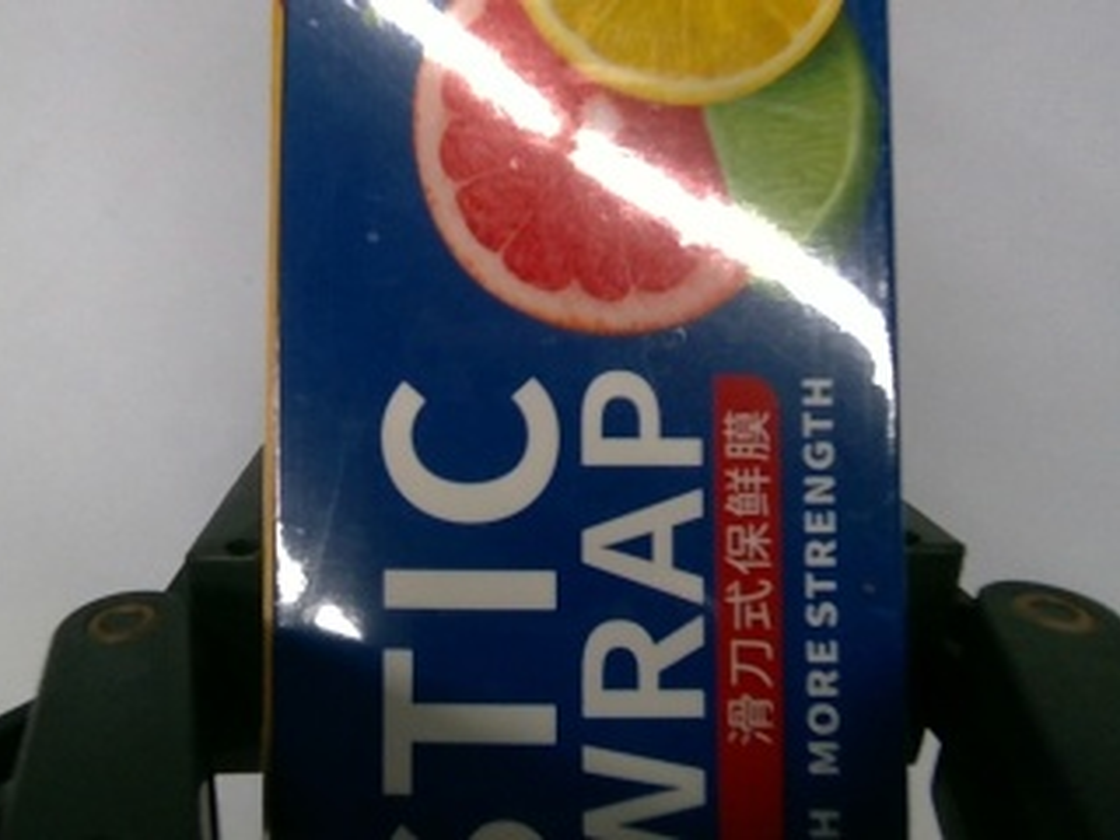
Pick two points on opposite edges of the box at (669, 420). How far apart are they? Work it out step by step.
True size ≈ 4.7 cm
Endpoints: (267, 420), (897, 420)
Size in the image = 897 − 267 = 630 px
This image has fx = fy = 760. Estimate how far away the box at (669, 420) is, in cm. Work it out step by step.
Distance = focal length × true size ÷ size in the image = 760 × 4.7 ÷ 630 = 5.7 cm
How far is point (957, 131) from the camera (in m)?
0.135
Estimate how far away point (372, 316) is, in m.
0.057
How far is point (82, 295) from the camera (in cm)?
13.3
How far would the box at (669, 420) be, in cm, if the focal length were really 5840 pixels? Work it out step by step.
Distance = focal length × true size ÷ size in the image = 5840 × 4.7 ÷ 630 = 43.6 cm
